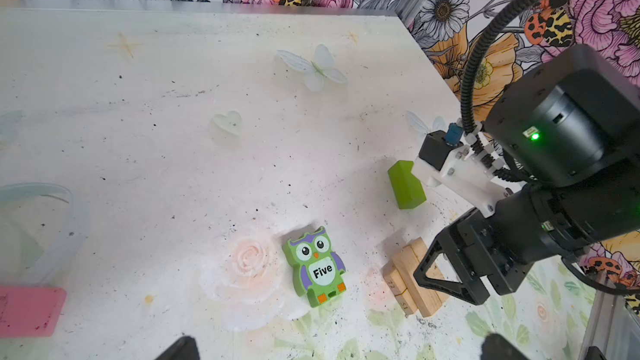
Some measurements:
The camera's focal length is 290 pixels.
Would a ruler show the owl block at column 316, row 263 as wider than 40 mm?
yes

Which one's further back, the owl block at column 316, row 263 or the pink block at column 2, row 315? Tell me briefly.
The owl block is the farther one.

